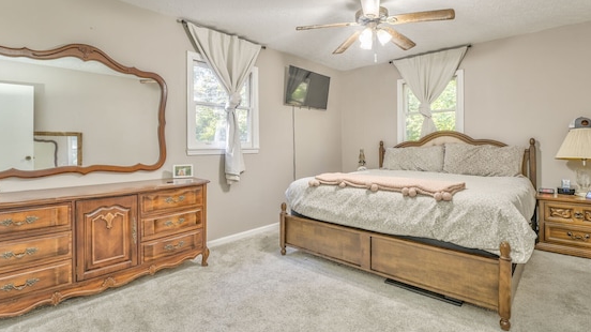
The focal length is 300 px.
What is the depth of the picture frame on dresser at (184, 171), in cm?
329.9
